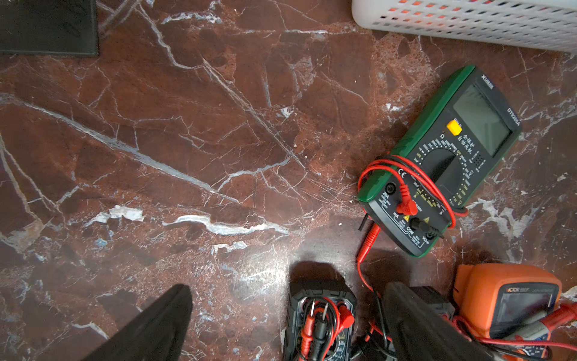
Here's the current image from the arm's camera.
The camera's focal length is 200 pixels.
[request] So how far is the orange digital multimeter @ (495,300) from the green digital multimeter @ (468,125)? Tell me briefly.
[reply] Roughly 6.1 inches.
